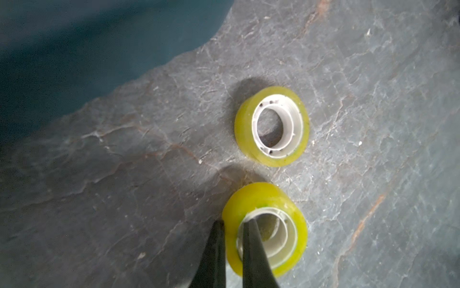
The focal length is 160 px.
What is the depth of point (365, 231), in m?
0.145
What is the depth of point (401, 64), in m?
0.162
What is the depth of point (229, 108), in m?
0.105
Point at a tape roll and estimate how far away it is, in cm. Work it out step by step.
Pixel: (277, 98)
Edge pixels: (252, 96), (293, 160)
Span in the image = √((293 - 252)² + (160 - 96)²) = 76 px
Real span ≈ 4.5 cm
Depth = focal length · real span / span in the image = 160 · 4.5 / 76 = 9.5 cm
